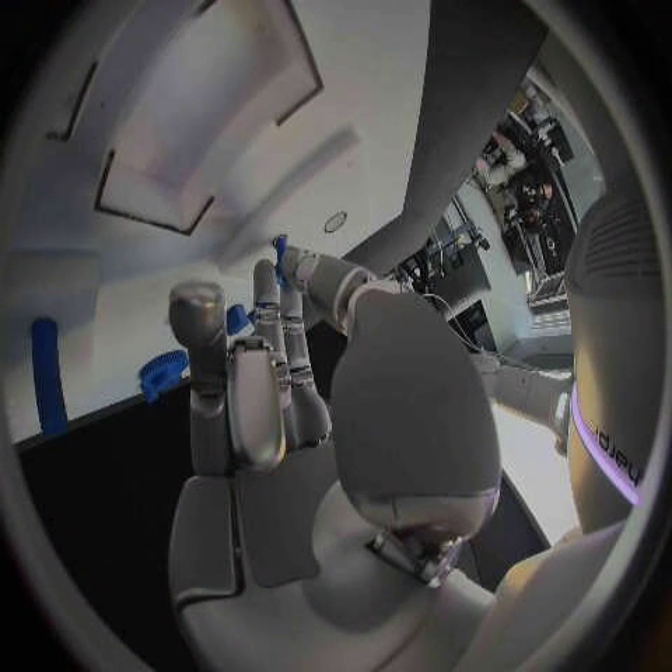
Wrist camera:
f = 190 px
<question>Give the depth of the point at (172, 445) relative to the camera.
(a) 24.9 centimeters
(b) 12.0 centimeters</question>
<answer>a</answer>
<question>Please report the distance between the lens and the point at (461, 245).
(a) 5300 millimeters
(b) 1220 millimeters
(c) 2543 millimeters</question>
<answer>b</answer>
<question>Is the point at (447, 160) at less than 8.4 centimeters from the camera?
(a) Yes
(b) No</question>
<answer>b</answer>
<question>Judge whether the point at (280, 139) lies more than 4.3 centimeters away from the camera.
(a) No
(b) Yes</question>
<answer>b</answer>
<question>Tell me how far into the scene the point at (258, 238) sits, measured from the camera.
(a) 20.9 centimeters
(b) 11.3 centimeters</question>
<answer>b</answer>
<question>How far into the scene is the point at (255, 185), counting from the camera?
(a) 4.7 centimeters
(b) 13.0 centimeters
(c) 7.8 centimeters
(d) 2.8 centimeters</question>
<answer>c</answer>
